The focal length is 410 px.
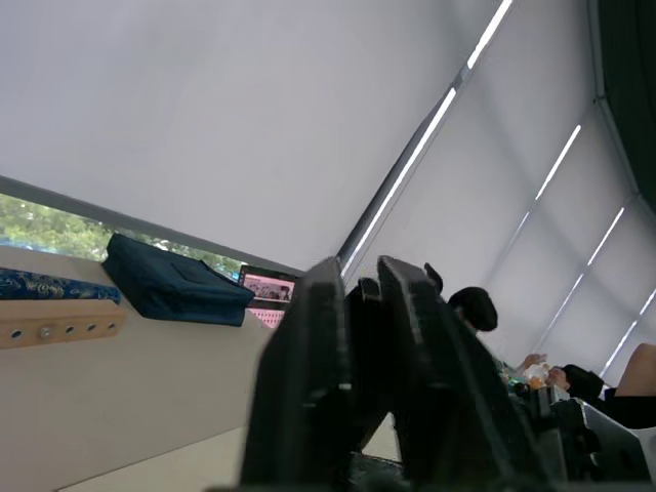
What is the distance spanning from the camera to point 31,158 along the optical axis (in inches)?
20.86

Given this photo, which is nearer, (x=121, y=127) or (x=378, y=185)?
(x=121, y=127)

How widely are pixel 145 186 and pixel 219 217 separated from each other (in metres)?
0.173

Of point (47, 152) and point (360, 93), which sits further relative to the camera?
point (360, 93)

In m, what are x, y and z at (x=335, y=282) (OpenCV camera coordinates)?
(0.001, 0.008, 0.077)

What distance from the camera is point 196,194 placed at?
76.7 centimetres

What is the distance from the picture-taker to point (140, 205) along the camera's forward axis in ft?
2.276

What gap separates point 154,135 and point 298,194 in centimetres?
35.2

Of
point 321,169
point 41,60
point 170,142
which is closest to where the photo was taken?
point 41,60

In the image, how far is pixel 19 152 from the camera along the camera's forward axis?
51.6cm

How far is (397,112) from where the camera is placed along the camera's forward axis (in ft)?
3.303

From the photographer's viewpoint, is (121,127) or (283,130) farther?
(283,130)

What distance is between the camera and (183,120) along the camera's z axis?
2.240 feet

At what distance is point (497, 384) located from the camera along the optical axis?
0.064 meters

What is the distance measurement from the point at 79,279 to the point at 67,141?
192 millimetres

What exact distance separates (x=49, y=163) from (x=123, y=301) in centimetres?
21.3

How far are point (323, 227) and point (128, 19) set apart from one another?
596 millimetres

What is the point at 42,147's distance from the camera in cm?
53.5

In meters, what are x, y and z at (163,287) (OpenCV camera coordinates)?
(-0.234, 0.065, 0.578)

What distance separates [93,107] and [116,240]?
212 mm

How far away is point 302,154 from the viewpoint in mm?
892

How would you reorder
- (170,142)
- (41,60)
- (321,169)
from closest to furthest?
(41,60), (170,142), (321,169)

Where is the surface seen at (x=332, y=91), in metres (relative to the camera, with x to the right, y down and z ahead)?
(0.010, -0.319, 0.866)
